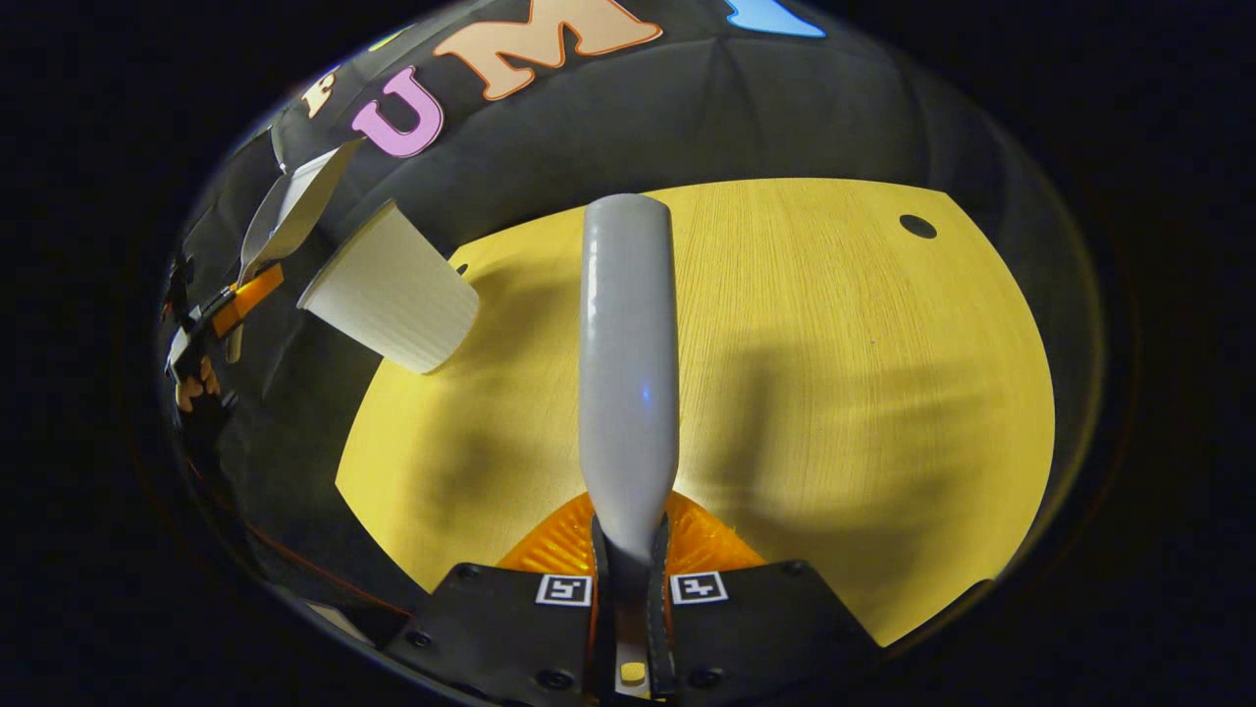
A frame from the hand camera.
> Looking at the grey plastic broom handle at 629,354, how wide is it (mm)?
31 mm
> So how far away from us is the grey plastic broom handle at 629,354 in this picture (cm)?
9.8 cm
